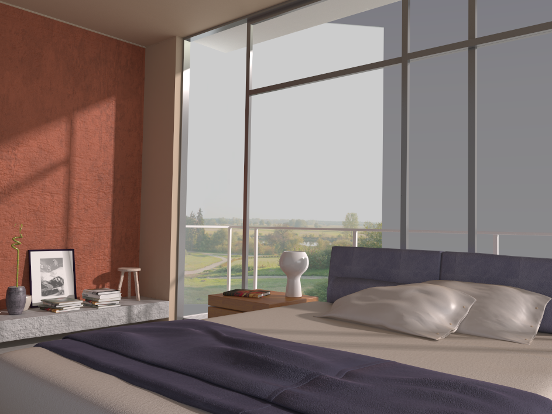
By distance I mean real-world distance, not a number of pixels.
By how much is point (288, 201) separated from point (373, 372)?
21.3 meters

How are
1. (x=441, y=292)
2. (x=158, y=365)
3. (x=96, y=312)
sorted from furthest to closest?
(x=96, y=312), (x=441, y=292), (x=158, y=365)

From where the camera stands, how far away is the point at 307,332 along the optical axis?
2595 mm

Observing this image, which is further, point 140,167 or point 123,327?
point 140,167

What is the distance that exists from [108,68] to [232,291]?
10.3ft

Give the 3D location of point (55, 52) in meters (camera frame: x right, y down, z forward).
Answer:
(-2.24, -1.57, 5.24)

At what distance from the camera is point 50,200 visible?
5.19 meters

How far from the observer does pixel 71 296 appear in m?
5.25

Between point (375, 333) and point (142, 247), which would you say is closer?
point (375, 333)

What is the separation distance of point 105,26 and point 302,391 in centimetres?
494

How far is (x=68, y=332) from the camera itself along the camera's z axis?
5.15 m

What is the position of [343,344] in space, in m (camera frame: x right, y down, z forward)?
(0.31, 0.62, 2.35)

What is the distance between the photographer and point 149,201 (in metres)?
5.88

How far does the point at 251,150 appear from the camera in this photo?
22.9 meters

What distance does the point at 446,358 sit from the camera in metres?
2.13

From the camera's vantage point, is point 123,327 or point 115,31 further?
point 115,31

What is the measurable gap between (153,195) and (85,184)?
2.43ft

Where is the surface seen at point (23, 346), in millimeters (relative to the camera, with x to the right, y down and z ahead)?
(-2221, 1223, 4561)

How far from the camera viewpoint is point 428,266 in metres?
3.31

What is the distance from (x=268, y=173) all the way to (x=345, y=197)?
366cm

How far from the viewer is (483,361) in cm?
210

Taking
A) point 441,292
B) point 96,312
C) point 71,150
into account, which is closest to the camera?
point 441,292

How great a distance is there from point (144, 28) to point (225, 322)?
12.5 ft
